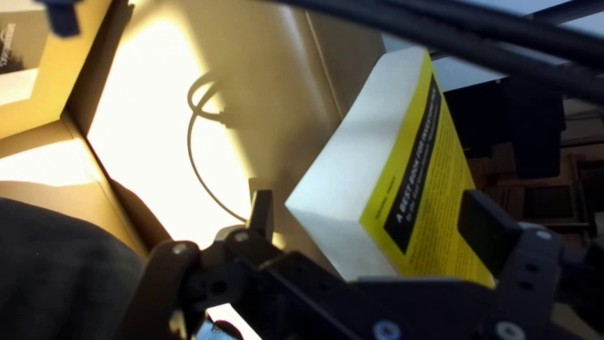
From the lens, the book located at (396, 175) is about one hundred fifty-three millimetres away.
The photo places the box located at (52, 95) at a depth of two hundred sixty-eight millimetres.
In camera coordinates, the sofa located at (264, 71) has a depth of one hundred ninety-five millimetres.
The distance separating the box located at (52, 95) and the book located at (396, 175) is roughly two hundred sixty-nine millimetres.
Comparing the point at (294, 70) with the point at (576, 176), the object at greater depth is the point at (576, 176).
Looking through the camera, the point at (213, 207) is about two hundred eighty-three millimetres away.
